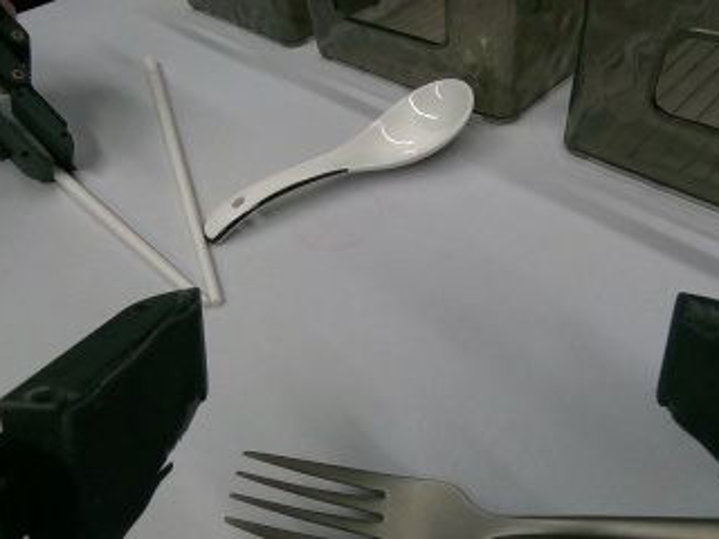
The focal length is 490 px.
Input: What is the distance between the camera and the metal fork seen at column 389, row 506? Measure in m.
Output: 0.133 m
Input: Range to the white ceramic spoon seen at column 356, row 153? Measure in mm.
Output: 228 mm
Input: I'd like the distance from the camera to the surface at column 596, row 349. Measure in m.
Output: 0.153 m
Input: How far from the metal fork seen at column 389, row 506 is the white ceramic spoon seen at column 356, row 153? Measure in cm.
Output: 15.2 cm
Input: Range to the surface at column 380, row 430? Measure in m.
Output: 0.149 m
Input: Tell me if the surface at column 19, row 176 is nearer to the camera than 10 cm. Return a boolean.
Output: False
